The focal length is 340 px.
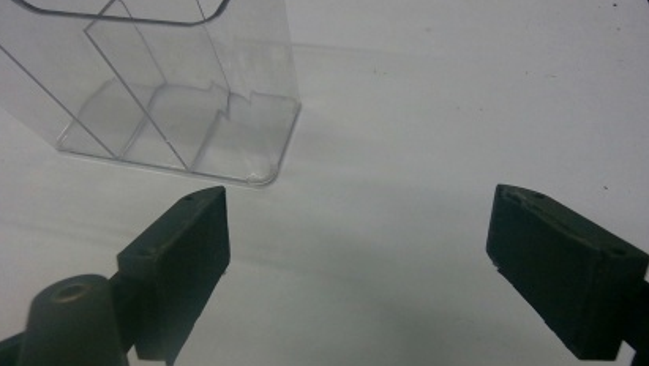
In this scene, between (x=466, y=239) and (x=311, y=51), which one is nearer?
(x=466, y=239)

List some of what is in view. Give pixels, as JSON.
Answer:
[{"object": "clear plastic organizer", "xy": [179, 90]}]

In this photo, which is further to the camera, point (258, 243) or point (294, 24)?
point (294, 24)

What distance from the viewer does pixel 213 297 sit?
142 mm

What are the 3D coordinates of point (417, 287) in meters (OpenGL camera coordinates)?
(0.038, -0.043, -0.139)

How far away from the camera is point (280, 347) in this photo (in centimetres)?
13.0

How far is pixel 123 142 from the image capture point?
0.529 ft

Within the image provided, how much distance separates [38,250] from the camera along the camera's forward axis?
15.9 cm

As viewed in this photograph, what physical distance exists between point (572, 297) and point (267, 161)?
120 millimetres

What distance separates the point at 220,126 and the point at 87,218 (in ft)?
0.297

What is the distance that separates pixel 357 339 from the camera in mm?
130

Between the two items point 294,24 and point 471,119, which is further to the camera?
point 294,24

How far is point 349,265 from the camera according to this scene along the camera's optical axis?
0.478 ft

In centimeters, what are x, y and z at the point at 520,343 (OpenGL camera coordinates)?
(7.3, -6.0, -12.7)

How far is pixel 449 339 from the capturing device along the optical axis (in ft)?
0.422

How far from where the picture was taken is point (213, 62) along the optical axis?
104 mm

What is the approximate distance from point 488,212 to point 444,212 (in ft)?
0.065

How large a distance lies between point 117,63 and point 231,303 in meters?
0.098
